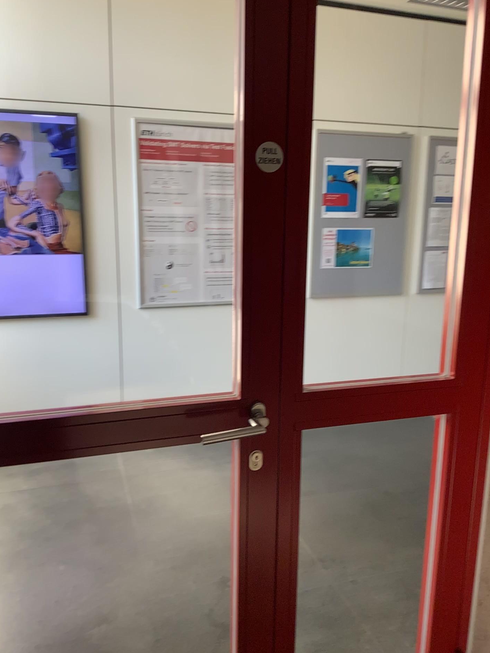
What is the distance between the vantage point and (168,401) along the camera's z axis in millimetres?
1193

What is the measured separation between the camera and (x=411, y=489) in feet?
10.2

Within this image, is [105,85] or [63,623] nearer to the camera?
[63,623]

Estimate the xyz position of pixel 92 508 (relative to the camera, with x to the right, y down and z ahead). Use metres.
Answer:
(-0.78, 0.93, 2.87)

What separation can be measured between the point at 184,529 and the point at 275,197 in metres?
2.01

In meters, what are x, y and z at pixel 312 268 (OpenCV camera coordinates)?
(0.50, -0.44, 4.19)

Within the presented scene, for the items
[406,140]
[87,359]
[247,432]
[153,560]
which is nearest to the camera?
[247,432]

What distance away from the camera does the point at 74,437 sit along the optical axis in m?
1.12

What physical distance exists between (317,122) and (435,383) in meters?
3.06

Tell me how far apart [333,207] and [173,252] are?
1.22 metres

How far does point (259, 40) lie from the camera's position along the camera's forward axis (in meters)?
1.09

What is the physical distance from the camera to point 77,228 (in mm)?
3577

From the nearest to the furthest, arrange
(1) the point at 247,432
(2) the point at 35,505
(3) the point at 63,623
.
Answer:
(1) the point at 247,432 → (3) the point at 63,623 → (2) the point at 35,505

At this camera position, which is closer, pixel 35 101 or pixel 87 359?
pixel 35 101

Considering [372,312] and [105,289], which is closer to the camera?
[105,289]

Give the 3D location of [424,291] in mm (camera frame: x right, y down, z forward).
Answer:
(1449, -282, 4510)

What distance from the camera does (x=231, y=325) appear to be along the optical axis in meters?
1.20

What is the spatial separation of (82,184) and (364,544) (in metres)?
2.65

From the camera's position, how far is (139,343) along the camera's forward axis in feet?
12.6

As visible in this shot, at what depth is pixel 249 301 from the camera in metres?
1.19

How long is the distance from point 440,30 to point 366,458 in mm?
3155

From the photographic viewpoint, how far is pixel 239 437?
1246mm

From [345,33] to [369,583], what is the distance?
3496mm
